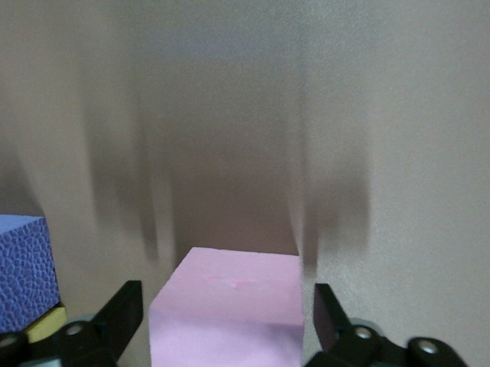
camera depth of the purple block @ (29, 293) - 171 millimeters
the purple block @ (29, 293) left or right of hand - Left
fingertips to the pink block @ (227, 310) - 59 millimeters
